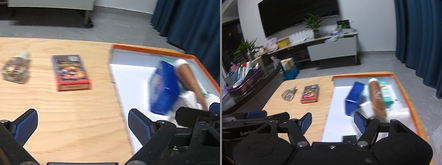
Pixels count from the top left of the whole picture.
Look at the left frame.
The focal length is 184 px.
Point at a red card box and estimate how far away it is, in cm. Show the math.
Position in the image: (71, 72)
Edge pixels: (54, 73), (86, 71)
Size in pixels = sqrt((86 - 54)^2 + (73 - 71)^2) = 32 px
Actual size: about 6.1 cm
Depth = focal length * actual size / size in pixels = 184 * 6.1 / 32 = 35.1 cm
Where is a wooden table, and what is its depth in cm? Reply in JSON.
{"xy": [25, 99], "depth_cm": 30.0}
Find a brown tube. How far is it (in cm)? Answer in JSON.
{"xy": [190, 78], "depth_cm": 31.1}
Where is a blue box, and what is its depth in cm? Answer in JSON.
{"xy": [165, 89], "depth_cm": 28.1}
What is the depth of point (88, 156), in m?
0.234
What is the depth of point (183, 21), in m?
1.347
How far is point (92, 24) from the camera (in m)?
1.481
